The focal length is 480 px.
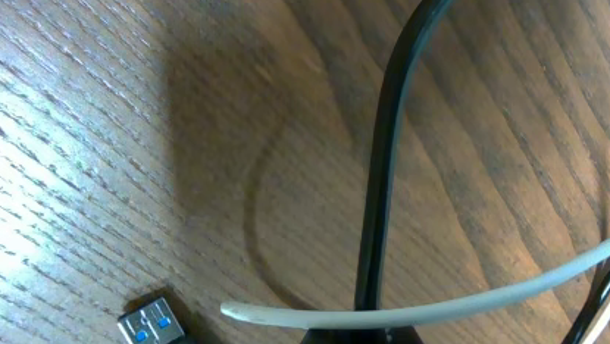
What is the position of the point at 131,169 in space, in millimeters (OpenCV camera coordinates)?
(-41, -1, 121)

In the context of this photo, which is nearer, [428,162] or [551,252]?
[428,162]

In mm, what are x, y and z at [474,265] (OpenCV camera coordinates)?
(58, 32, 158)

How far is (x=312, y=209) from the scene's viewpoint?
136mm

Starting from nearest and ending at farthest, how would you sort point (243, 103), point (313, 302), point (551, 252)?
point (243, 103), point (313, 302), point (551, 252)

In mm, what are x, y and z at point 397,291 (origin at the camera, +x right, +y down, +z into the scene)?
(30, 39, 152)

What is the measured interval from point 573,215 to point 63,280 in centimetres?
16.3

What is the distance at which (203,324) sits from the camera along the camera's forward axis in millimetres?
138

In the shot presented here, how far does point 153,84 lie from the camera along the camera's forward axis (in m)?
0.12

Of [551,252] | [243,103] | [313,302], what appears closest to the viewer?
[243,103]

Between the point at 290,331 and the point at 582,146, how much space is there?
11.7cm

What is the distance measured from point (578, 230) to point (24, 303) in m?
0.17

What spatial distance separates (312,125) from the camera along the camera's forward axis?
129 millimetres

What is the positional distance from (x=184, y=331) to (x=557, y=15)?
0.475 feet

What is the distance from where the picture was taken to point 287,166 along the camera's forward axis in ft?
0.43

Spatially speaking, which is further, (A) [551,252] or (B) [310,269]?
(A) [551,252]

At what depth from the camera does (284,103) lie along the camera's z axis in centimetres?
12.6

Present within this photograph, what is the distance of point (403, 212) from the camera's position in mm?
144

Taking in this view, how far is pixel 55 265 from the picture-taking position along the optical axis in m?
0.12

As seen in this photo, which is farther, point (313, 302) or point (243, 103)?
point (313, 302)

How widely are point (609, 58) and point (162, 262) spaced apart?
0.505 ft

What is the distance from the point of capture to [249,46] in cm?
12.0

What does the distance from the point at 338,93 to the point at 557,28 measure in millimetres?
75
